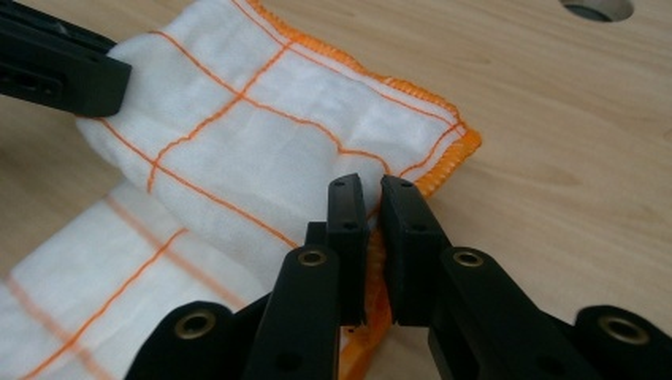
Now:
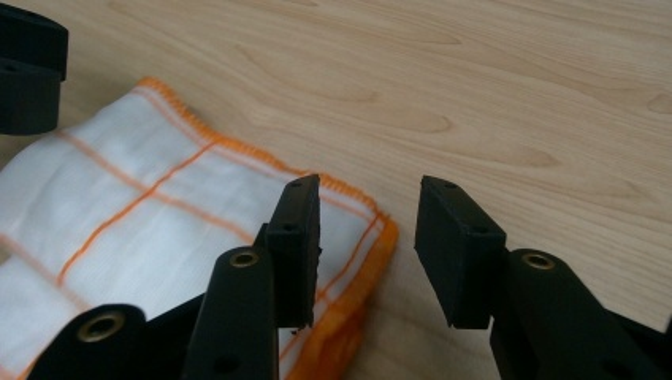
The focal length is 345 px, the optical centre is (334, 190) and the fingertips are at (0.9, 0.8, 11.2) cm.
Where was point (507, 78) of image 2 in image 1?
[533, 99]
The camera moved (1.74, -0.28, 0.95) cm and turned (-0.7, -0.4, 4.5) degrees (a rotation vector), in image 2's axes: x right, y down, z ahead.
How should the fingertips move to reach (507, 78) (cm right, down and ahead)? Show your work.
In image 1: (533, 99)
Lens distortion: small
Corrected for the turn = (533, 99) rotated by (0.7, 0.4, -4.5) degrees = (529, 79)
Parallax in x = 529 - 507 = 22 px
Pixels from centre = 529 - 334 = 195 px
Depth = (focal length * move right - pixels from centre * move ahead) / parallax = (345 * 1.74 - 195 * 0.95) / 22 = (600.3 - 185.25) / 22 = 415.05 / 22 = 18.9 cm
Right of the camera = (x - centre x) * depth / focal length = (507 - 334) * 18.9 / 345 = 9.5 cm
Down from the camera = (y - centre y) * depth / focal length = (78 - 190) * 18.9 / 345 = -6.1 cm
From the fingertips = (right, down, depth) - fingertips = (9.5, -6.1, 18.9) - (0.9, 0.8, 11.2) = (8.6, -6.9, 7.7) cm
Is that point where the fingertips would close? no
